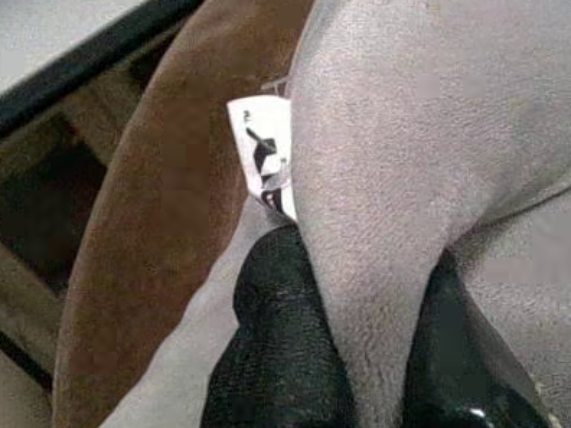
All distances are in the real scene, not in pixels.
Report the point-to-point distance between point (335, 301) and point (75, 77).
approximately 13.9 inches
i need the depth for point (241, 402)
approximately 2.3 inches
is the camera less than 7 inches away from point (212, 49)
nope
Which one is deeper in the image, point (75, 77) or point (456, 175)?
point (75, 77)
please estimate depth for point (325, 389)
approximately 2.3 inches
